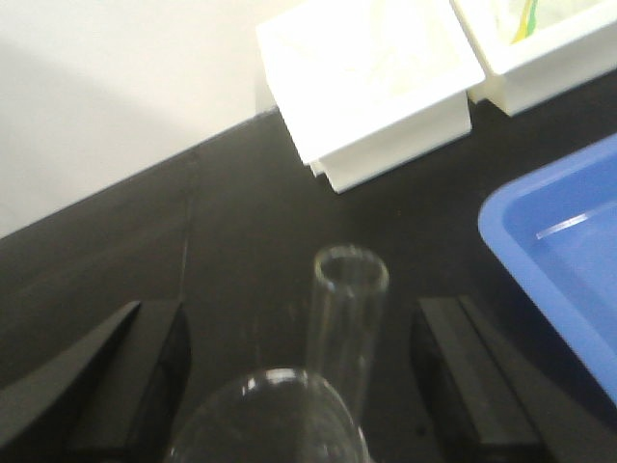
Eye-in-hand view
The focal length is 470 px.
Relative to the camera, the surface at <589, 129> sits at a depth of 354 millimetres.
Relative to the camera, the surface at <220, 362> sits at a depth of 331 millimetres.
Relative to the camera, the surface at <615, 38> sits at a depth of 373 millimetres.
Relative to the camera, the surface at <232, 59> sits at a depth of 612 millimetres.
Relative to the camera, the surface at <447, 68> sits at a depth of 377 millimetres.
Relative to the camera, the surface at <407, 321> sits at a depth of 291 millimetres.
